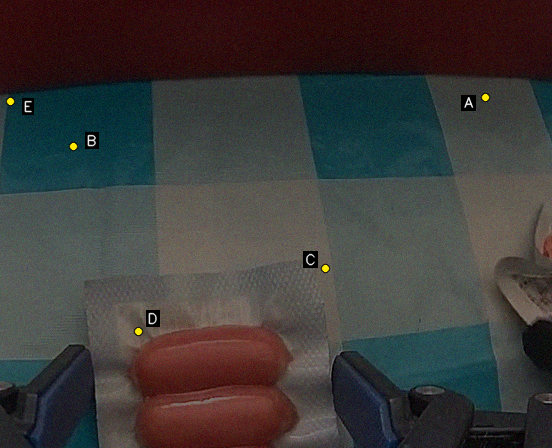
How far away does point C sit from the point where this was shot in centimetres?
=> It's roughly 18 cm from the lens.
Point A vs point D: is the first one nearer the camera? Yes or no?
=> no
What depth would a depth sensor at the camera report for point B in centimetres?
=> 18 cm.
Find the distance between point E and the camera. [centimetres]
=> Maybe 18 cm.
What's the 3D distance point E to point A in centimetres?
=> Estimated: 19 cm.
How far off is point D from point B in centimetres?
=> Around 8 cm.
